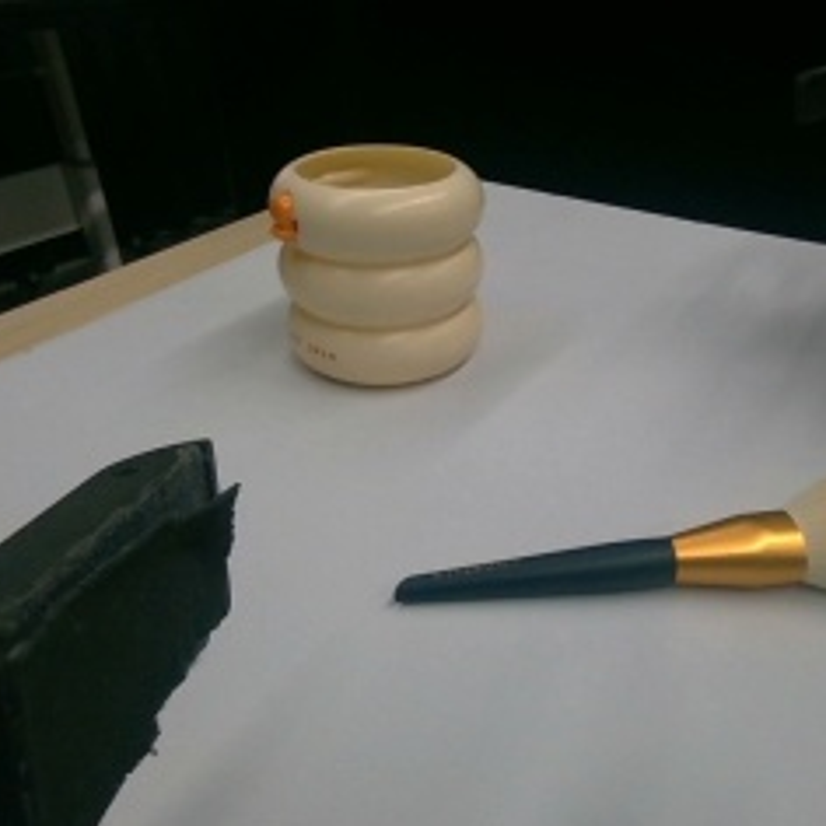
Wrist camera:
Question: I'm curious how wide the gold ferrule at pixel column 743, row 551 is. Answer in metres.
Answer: Best guess: 0.025 metres.

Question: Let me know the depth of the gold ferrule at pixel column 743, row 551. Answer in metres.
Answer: Estimated at 0.269 metres.

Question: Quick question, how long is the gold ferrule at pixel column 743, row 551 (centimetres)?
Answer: My estimate is 4.6 centimetres.

